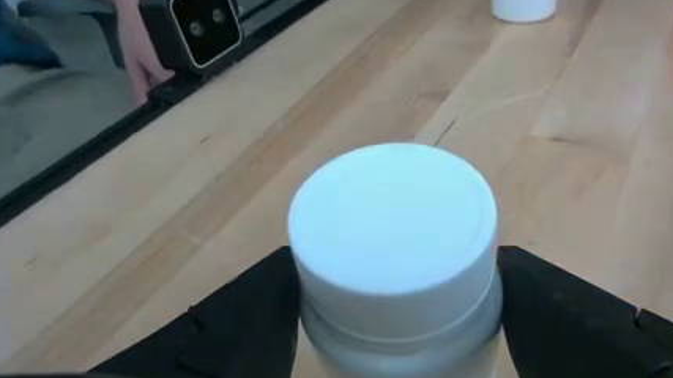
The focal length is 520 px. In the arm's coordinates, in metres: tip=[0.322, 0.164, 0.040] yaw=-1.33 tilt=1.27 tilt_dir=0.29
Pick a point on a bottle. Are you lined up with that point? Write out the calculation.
Bottle: pixel (396, 301)
Going straight down, the gripper lands at: (409, 273)
Gap right in the picture ≈ -0.002 m
Gap up in the picture ≈ -0.017 m
Picture right, in the arm's axes = (cos(yaw), sin(yaw)) = (cos(-1.33), sin(-1.33)) = (0.238, -0.971)
Picture up, in the arm's axes = (-sin(yaw), cos(yaw)) = (0.971, 0.238)
Move = gap right · picture right + gap up · picture up = -0.002 · (0.238, -0.971) + (-0.017) · (0.971, 0.238) = (-0.017, -0.002) m
Target = tip + move = (0.322, 0.164) + (-0.017, -0.002) = (0.305, 0.162) m
Distance to move = √((-0.017)² + (-0.002)²) = 0.017 m
Lined up (within 0.02 m)? 0.017 < 0.02, so yes
